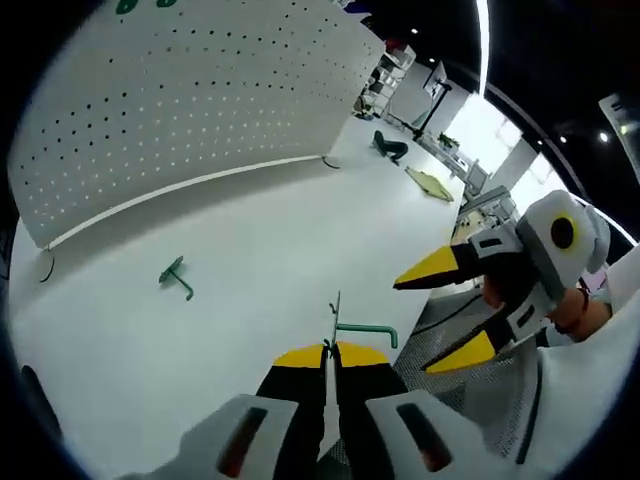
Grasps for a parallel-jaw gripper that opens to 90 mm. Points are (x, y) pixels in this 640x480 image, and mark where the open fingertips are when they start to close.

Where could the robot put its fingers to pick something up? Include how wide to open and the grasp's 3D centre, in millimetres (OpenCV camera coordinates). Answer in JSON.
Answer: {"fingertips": [[172, 293], [175, 252]], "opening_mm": 57, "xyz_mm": [-180, 32, 203]}

